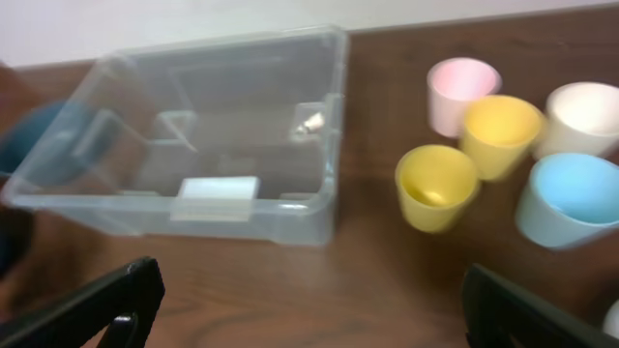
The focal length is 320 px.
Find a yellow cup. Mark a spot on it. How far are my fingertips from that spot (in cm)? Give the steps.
Where the fingertips would meet: pixel (306, 287), depth ≈ 9.5 cm
Yellow cup: pixel (437, 183), depth ≈ 35.9 cm
Ahead = object depth − fingertip depth = 35.9 − 9.5 = 26.4 cm
Right of the fingertips ≈ 15.0 cm
Down from the fingertips ≈ -2.3 cm
Distance = √(ahead² + right² + down²) = √(26.4² + 15.0² + (-2.3)²) = 30.5 cm
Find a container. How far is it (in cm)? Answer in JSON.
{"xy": [186, 149], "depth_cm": 52.0}
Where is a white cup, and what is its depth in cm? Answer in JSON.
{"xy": [583, 101], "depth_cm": 34.5}
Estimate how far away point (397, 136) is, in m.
0.45
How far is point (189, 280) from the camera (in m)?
0.39
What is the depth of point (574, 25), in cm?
50.2
